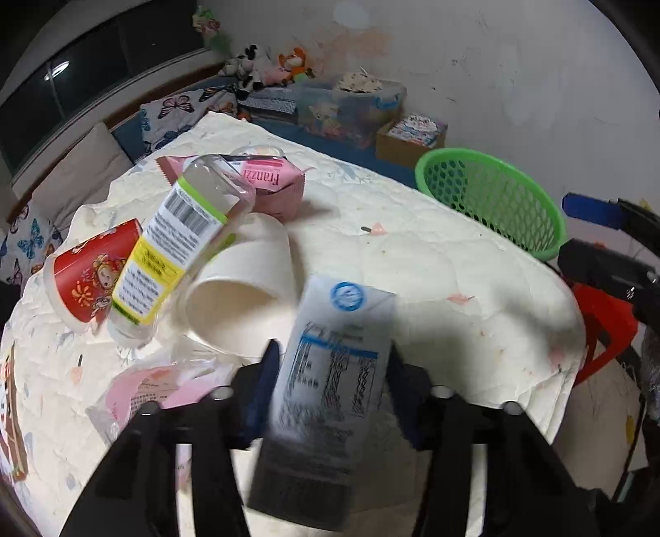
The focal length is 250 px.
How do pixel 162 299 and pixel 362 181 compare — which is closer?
pixel 162 299

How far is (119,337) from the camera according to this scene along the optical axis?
149 mm

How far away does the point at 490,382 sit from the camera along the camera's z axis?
14.0 cm

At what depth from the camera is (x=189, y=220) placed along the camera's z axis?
116 millimetres

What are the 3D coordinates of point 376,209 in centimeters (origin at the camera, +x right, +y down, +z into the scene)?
(4.8, -7.1, 24.2)

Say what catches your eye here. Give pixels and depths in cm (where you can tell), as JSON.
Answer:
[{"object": "red stool", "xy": [598, 326]}, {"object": "red paper cup", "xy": [89, 277]}, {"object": "yellow-green label", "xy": [177, 244], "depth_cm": 12.0}, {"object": "pink Franzzi wrapper", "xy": [272, 186], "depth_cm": 17.4}, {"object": "white paper cup", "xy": [243, 285]}]

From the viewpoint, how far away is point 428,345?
6.36 inches

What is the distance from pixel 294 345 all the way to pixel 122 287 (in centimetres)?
12.3

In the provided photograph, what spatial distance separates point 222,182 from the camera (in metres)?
0.125

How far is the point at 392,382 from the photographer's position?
9.3 centimetres

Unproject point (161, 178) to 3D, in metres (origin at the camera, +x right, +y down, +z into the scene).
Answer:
(-0.285, -0.175, 0.337)

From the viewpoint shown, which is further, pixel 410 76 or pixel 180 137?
pixel 410 76

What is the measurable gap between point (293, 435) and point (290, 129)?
4.334 feet

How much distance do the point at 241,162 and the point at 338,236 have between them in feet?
0.345

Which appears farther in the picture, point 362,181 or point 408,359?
point 362,181

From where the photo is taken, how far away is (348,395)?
8.8 centimetres

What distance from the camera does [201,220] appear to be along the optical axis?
0.386 feet

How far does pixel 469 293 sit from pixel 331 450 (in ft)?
0.535
